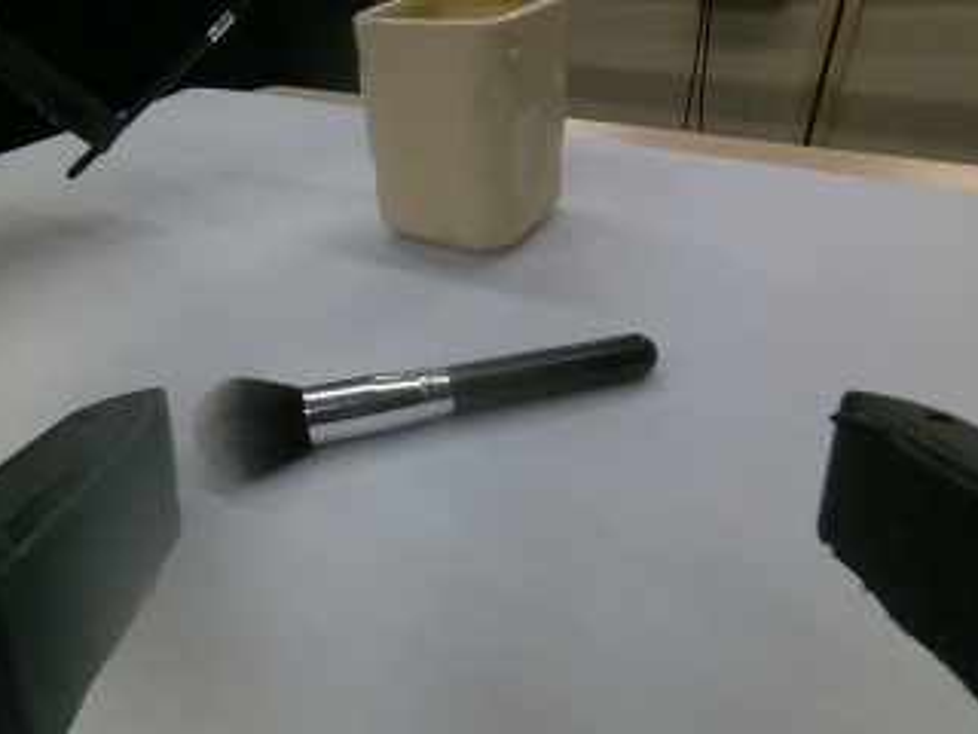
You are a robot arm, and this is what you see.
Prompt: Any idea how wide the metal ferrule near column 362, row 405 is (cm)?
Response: 1.8 centimeters

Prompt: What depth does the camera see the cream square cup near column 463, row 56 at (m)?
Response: I'd estimate 0.274 meters.

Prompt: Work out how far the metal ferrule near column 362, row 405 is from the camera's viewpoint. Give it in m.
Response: Around 0.227 meters.

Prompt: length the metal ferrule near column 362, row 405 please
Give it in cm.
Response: Best guess, 5.0 centimeters.

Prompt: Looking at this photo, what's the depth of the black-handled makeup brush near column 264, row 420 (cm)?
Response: It's 21.9 centimeters away.

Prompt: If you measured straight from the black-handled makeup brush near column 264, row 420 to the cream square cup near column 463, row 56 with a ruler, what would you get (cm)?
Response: I get 17.0 centimeters.

